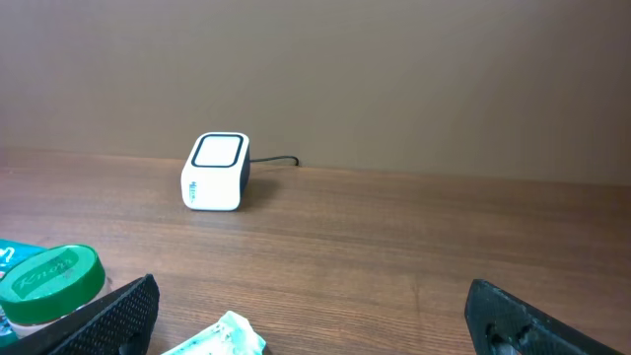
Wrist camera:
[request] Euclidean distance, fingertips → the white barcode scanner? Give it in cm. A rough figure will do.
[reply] Roughly 41 cm
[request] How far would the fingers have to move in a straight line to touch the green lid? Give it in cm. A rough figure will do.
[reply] Roughly 25 cm
